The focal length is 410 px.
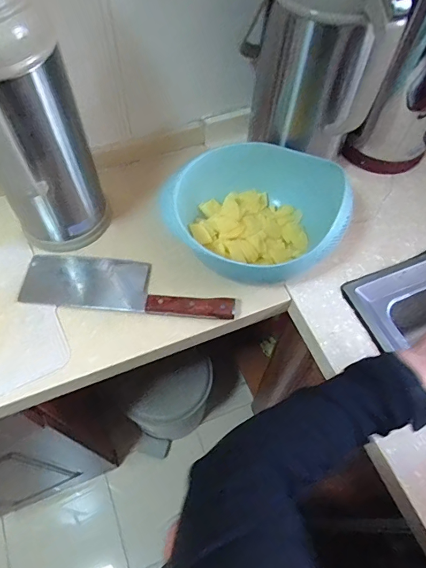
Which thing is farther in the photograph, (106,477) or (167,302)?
(106,477)

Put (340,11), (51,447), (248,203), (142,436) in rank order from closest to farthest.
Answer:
(340,11)
(248,203)
(51,447)
(142,436)

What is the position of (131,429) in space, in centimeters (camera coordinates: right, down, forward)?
(-25.1, 44.8, 126.0)

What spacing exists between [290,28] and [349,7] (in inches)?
3.15

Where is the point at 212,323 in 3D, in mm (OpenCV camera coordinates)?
(0, 55, 562)

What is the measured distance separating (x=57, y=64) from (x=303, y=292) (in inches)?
16.14

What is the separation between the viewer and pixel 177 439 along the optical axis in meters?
1.28

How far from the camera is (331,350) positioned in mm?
543

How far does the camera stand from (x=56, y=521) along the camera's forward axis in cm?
164.4

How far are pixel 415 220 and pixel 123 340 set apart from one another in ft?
1.65

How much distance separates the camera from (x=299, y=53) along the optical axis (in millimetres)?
523

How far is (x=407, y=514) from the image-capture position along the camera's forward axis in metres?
0.47

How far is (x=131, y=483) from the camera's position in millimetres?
1275

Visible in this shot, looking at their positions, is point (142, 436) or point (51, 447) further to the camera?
point (142, 436)

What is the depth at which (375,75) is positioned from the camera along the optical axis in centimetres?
48.0

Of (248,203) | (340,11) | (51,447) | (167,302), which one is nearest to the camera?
(340,11)

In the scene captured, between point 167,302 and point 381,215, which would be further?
point 381,215

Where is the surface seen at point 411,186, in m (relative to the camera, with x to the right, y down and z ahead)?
(0.342, -0.167, 0.703)

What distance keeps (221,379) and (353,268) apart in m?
0.79

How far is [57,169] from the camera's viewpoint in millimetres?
527

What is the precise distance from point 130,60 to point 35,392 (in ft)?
1.55

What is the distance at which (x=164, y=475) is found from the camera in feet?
4.15
